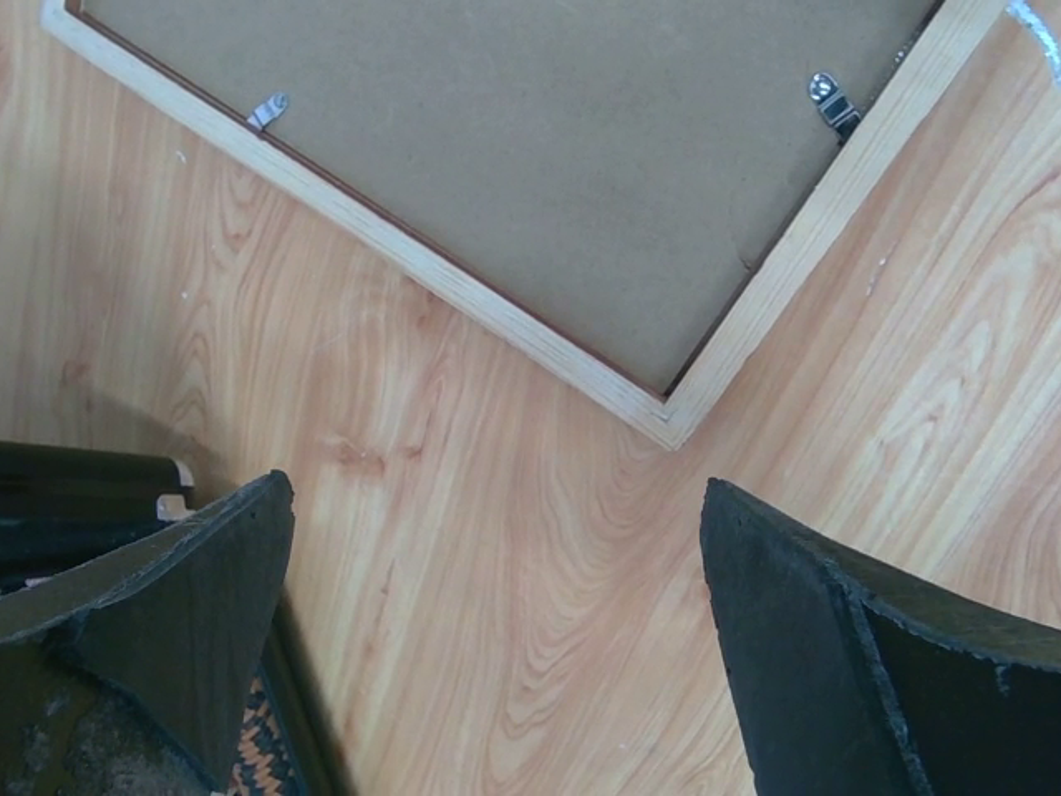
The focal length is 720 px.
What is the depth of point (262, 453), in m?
0.357
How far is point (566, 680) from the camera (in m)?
0.326
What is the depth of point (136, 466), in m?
0.305
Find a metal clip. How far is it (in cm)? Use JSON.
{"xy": [841, 115], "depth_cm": 22.7}
